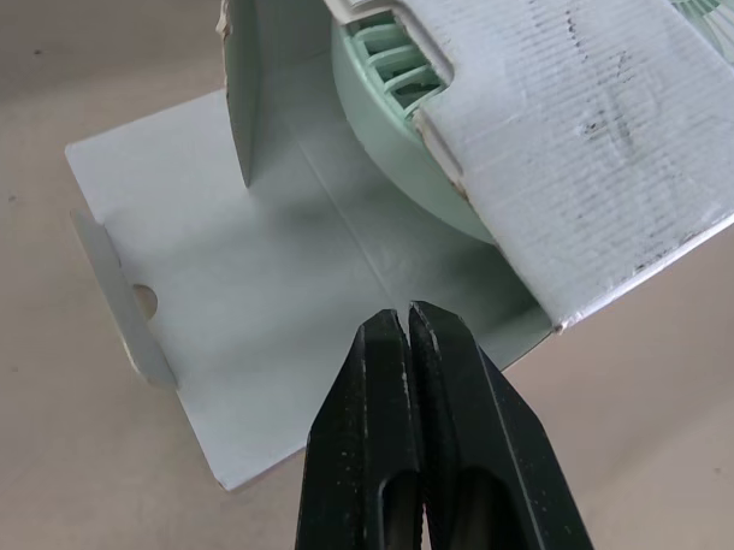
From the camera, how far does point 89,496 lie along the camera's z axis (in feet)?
0.495

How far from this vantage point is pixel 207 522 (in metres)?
0.153

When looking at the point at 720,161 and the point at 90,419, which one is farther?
the point at 90,419

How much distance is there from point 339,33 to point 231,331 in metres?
0.105

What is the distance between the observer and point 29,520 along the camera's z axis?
14.7 cm

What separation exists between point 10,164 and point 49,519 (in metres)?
0.128

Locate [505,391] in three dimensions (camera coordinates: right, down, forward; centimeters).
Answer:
(2.0, 1.7, 7.0)

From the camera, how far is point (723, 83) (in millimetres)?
130

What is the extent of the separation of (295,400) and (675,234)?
126 mm

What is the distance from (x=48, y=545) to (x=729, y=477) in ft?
0.781

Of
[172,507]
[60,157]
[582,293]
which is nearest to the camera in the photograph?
[582,293]

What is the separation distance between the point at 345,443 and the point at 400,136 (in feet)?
0.261

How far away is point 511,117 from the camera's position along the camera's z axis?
11.8 centimetres

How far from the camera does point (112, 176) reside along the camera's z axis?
0.598 ft

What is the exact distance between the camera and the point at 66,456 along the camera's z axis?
154mm

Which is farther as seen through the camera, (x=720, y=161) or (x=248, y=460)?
(x=248, y=460)

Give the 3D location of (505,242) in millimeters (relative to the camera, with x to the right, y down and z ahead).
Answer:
(32, -7, 108)

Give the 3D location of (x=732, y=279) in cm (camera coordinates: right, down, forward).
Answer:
(15.8, 0.2, 20.4)

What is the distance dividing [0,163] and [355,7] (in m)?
0.151

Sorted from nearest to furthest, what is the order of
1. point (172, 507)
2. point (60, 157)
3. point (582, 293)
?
1. point (582, 293)
2. point (172, 507)
3. point (60, 157)

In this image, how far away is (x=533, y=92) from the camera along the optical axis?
0.121 m

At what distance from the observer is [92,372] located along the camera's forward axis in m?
0.162

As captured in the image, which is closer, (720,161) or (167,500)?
(720,161)
